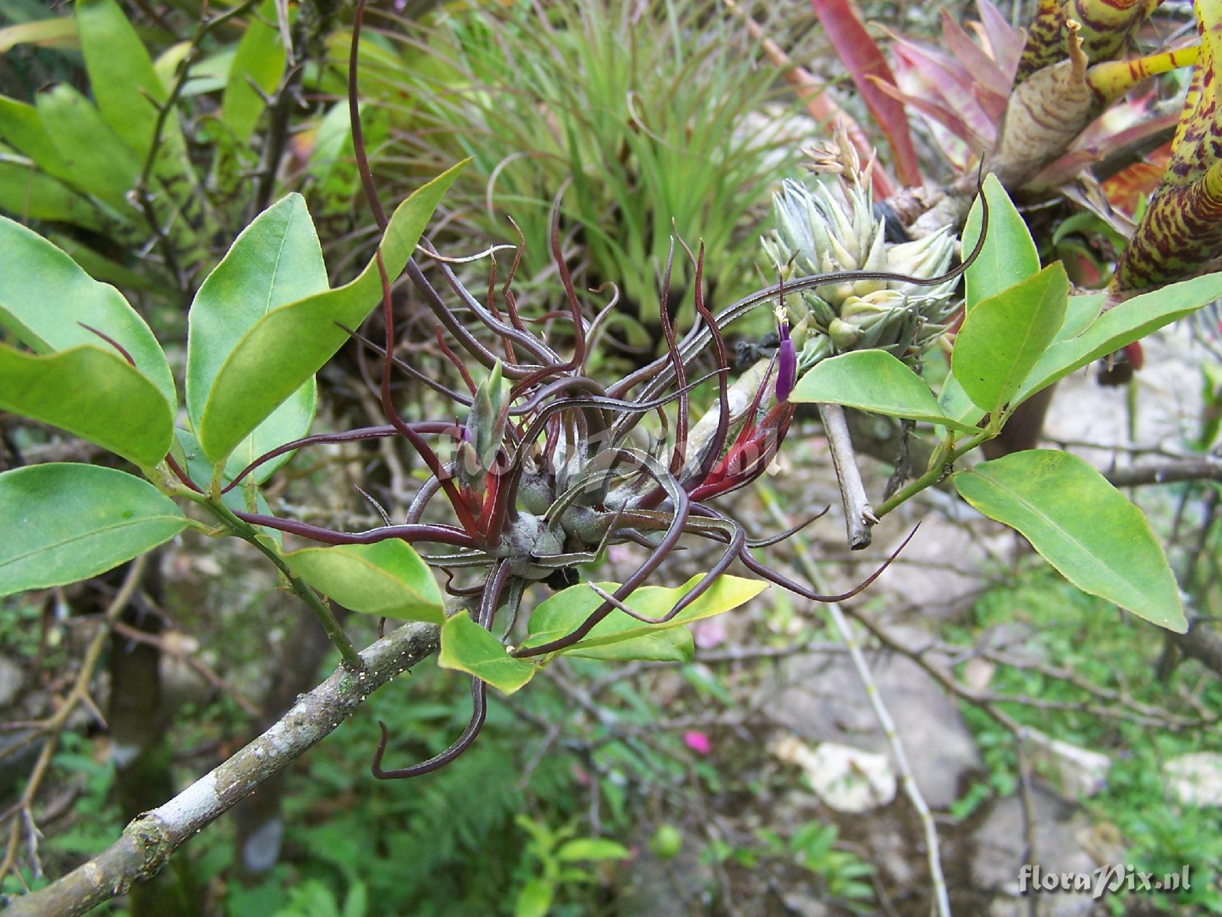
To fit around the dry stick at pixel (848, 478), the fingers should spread one centimetre.
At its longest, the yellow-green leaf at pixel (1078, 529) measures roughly eight centimetres.
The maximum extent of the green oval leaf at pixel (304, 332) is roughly eleven centimetres.
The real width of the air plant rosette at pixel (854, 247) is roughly nine centimetres.
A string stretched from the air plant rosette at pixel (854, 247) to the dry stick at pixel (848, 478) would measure eleven centimetres.
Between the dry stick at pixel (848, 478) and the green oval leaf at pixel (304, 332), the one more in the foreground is the green oval leaf.
